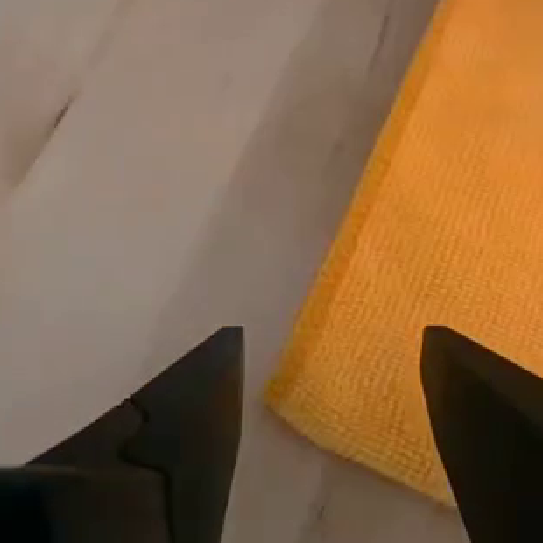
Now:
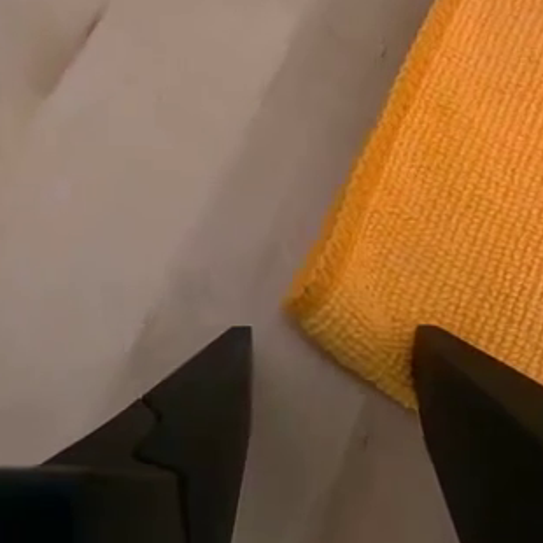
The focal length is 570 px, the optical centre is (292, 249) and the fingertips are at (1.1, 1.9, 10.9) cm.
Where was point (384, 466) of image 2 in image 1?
[349, 533]
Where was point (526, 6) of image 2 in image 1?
[474, 108]
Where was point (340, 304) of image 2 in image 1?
[314, 389]
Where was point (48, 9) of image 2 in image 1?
[18, 95]
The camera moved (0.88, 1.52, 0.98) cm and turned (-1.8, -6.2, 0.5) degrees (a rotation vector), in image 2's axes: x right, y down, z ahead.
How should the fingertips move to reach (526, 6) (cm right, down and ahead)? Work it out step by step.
Same point in image 1: (474, 108)
Lens distortion: small
With the camera's turn undone = (474, 108) rotated by (1.8, 6.2, -0.5) degrees = (545, 80)
Shift in y = 80 - 6 = 74 px
Pixels from centre = 80 - 249 = -169 px
Depth = (focal length × move down - pixels from centre × move ahead) / shift = (570 × 1.52 - (-169) × 0.98) / 74 = (866.4 - (-165.62)) / 74 = 1032.02 / 74 = 13.9 cm
Right of the camera = (x - centre x) × depth / focal length = (526 - 292) × 13.9 / 570 = 5.7 cm
Down from the camera = (y - centre y) × depth / focal length = (6 - 249) × 13.9 / 570 = -5.9 cm
From the fingertips = (right, down, depth) - fingertips = (5.7, -5.9, 13.9) - (1.1, 1.9, 10.9) = (4.6, -7.8, 3.0) cm
Between the fingers? no
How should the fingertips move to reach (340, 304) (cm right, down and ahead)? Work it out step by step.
Same point in image 1: (314, 389)
Lens distortion: small
With the camera's turn undone = (314, 389) rotated by (1.8, 6.2, -0.5) degrees = (377, 371)
Shift in y = 371 - 304 = 67 px
Pixels from centre = 371 - 249 = 122 px
Depth = (focal length × move down - pixels from centre × move ahead) / shift = (570 × 1.52 - 122 × 0.98) / 67 = (866.4 - 119.56) / 67 = 746.84 / 67 = 11.1 cm
Right of the camera = (x - centre x) × depth / focal length = (340 - 292) × 11.1 / 570 = 0.9 cm
Down from the camera = (y - centre y) × depth / focal length = (304 - 249) × 11.1 / 570 = 1.1 cm
From the fingertips = (right, down, depth) - fingertips = (0.9, 1.1, 11.1) - (1.1, 1.9, 10.9) = (-0.2, -0.8, 0.2) cm
Between the fingers? yes
